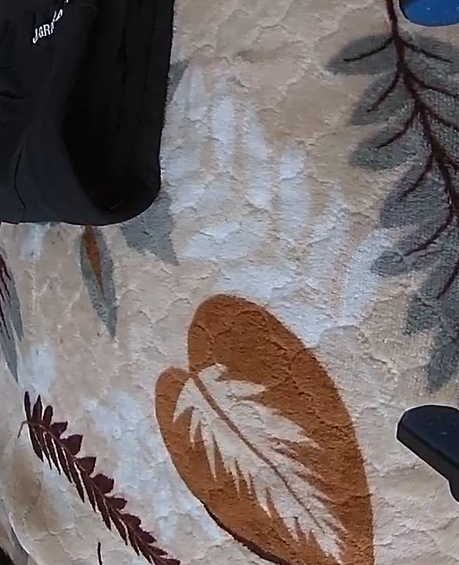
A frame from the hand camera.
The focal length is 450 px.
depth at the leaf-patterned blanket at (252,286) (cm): 19.1
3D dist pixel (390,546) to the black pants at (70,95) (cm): 24.9
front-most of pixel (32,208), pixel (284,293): pixel (284,293)
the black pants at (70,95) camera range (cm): 19.3
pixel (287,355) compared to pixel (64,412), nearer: pixel (287,355)
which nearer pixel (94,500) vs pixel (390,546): pixel (390,546)
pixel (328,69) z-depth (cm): 15.8
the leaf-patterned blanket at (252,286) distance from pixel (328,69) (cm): 9.5
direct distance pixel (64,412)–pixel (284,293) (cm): 21.3
